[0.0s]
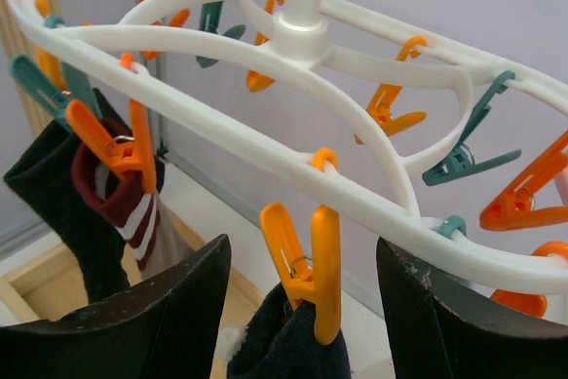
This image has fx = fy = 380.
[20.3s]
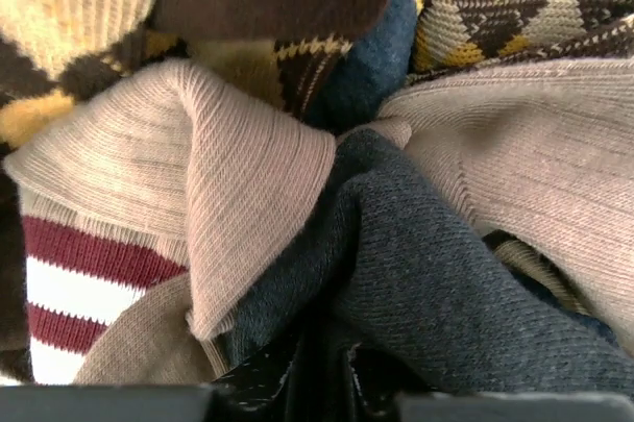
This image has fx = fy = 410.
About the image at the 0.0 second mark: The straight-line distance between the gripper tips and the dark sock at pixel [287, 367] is 5 cm.
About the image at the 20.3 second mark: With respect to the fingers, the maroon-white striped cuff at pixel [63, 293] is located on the left.
